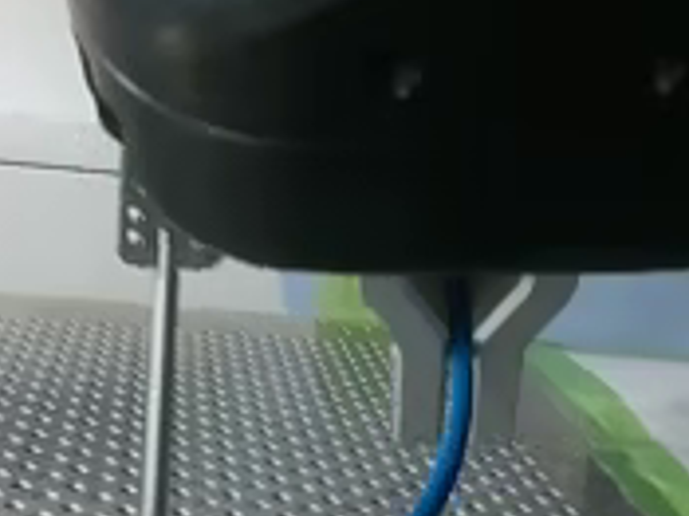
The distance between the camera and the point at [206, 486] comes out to 0.479 m.
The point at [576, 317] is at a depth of 0.966 m.
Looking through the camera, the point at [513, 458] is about 0.551 m away.
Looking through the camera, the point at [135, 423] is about 0.545 m away.
